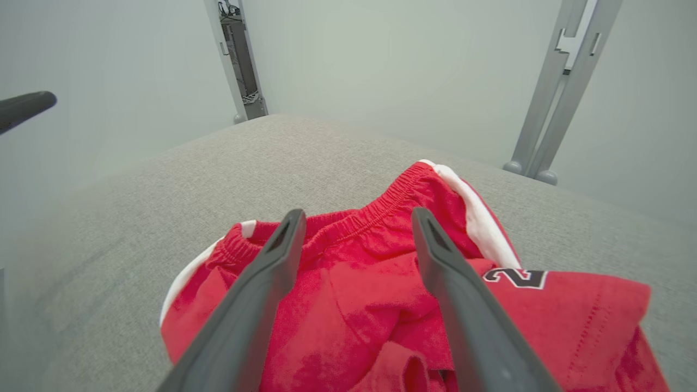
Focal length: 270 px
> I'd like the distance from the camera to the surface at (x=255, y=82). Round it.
Around 114 cm.
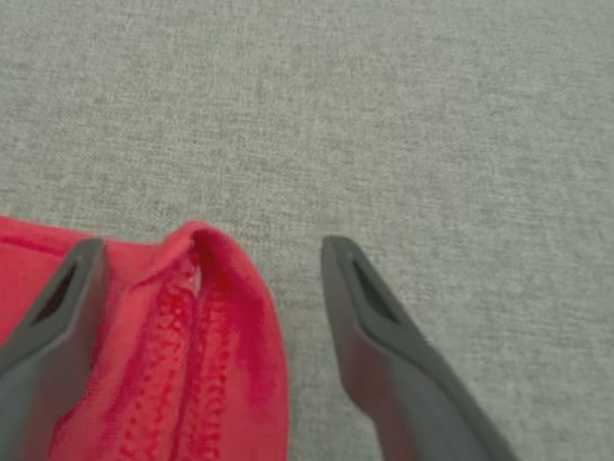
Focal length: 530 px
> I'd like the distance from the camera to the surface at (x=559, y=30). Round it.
Around 20 cm.
